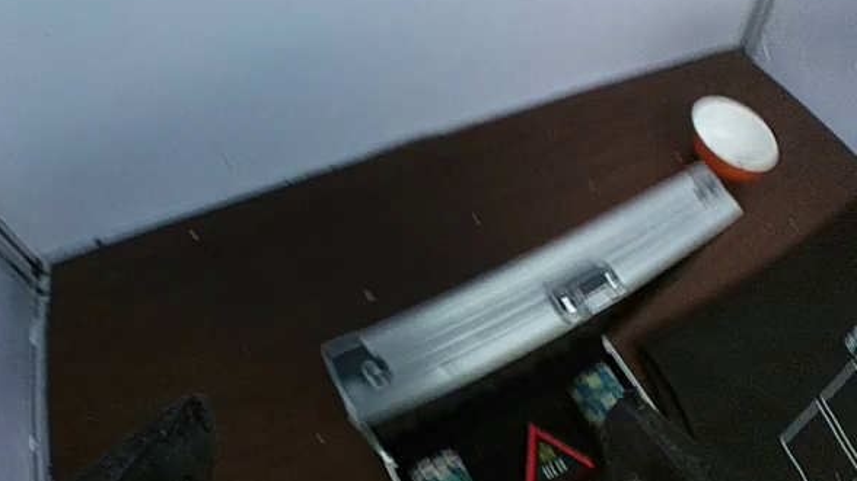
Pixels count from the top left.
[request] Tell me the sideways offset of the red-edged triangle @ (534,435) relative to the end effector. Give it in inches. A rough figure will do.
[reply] 4 in to the right, approximately.
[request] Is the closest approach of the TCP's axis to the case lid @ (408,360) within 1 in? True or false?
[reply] false
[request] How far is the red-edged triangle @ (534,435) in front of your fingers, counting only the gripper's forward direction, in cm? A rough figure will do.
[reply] 16 cm along the approach axis.
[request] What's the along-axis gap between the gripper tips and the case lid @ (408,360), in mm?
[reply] Estimated 60 mm.
